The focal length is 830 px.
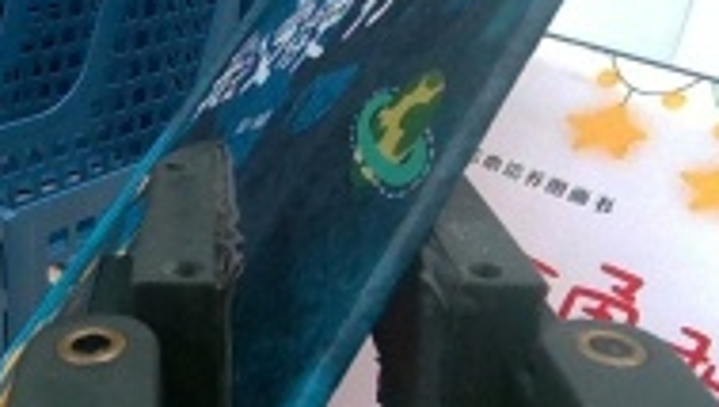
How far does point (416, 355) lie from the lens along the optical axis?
84 mm

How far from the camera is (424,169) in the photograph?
86 mm

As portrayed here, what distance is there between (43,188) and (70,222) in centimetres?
10.1

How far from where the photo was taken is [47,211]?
355 millimetres

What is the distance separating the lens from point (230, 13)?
42.4 cm

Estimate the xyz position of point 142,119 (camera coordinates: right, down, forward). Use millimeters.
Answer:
(-139, -53, 512)

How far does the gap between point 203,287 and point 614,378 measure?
0.036 m

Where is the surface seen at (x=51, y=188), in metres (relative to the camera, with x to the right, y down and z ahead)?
(-0.180, -0.009, 0.463)

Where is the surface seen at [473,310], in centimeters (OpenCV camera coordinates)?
(1.0, 0.9, 7.7)

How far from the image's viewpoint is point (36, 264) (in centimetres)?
36.2

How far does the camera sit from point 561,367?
7.3 centimetres

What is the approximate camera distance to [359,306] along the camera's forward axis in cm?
8.0

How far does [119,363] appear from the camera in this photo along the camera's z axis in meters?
0.069

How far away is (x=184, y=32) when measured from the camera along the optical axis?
1.704ft
